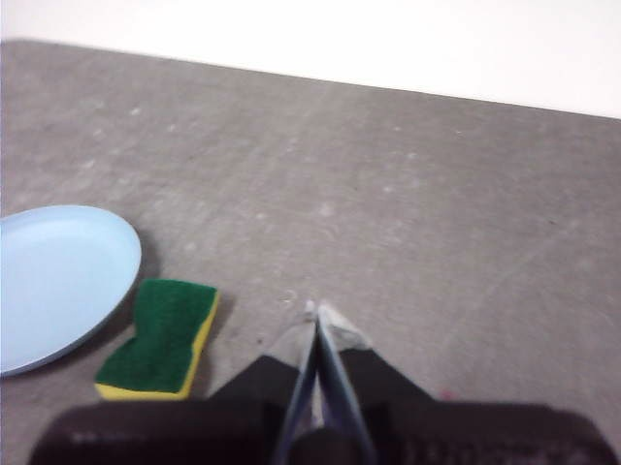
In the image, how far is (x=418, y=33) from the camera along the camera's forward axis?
0.670 m

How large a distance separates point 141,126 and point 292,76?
0.913 ft

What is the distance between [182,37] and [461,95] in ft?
1.634

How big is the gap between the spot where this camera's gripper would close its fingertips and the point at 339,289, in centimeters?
28.5

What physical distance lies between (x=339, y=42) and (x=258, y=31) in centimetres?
14.1

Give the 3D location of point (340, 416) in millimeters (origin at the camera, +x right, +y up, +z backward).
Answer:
(5, -39, -92)

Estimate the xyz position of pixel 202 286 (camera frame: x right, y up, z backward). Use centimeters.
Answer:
(-10.0, -4.7, -37.6)

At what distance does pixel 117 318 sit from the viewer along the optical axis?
0.392 m

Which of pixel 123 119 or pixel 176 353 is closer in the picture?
pixel 176 353

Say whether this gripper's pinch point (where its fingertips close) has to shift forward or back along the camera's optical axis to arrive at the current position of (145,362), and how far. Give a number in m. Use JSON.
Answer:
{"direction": "forward", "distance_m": 0.190}

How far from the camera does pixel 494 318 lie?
39.3cm

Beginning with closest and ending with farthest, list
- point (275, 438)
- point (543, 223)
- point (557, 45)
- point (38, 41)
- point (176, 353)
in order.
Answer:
point (275, 438), point (176, 353), point (543, 223), point (557, 45), point (38, 41)

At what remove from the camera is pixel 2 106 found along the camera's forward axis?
0.680 metres

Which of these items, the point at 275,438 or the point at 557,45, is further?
the point at 557,45

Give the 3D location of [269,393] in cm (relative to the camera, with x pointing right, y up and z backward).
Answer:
(-0.9, -3.0, -8.0)

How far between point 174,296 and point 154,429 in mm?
329

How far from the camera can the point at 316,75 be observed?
2.500 feet

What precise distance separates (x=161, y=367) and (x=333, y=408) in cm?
25.8

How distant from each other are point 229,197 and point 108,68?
452 millimetres

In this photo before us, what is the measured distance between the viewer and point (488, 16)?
62.8 cm

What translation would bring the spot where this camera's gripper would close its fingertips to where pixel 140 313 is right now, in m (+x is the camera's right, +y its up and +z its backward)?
(-0.144, -0.041, -0.222)

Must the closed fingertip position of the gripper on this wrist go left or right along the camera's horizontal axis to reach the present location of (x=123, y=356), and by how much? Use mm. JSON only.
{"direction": "left", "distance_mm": 146}

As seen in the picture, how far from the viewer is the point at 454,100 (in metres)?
0.706

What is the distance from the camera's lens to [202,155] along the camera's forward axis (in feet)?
1.914

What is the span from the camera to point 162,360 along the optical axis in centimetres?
32.6

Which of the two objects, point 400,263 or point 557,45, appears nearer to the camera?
point 400,263

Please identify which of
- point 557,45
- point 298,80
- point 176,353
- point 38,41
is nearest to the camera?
point 176,353
